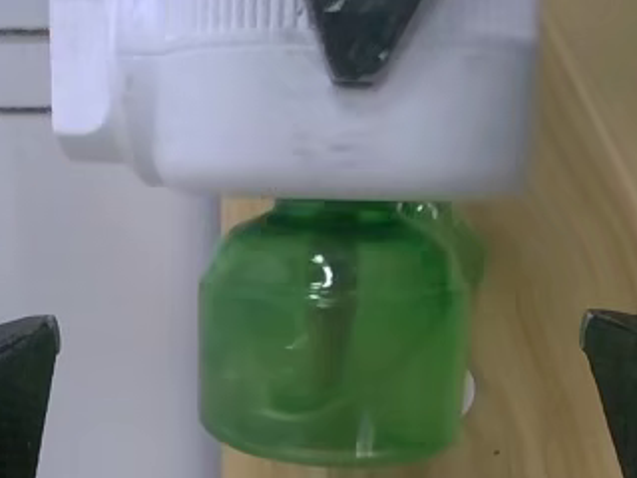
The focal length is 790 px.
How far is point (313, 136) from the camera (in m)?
0.100
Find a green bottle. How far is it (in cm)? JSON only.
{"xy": [333, 303], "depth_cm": 11.7}
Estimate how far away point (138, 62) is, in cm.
10.9
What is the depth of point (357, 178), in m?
0.101
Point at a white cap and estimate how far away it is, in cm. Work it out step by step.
Location: (192, 82)
Endpoints: (49, 18), (535, 41)
Span in pixels = sqrt((535 - 49)^2 + (41 - 18)^2) = 487 px
Real span: about 6.8 cm
Distance from the camera = focal length * real span / span in pixels = 790 * 6.8 / 487 = 11.0 cm
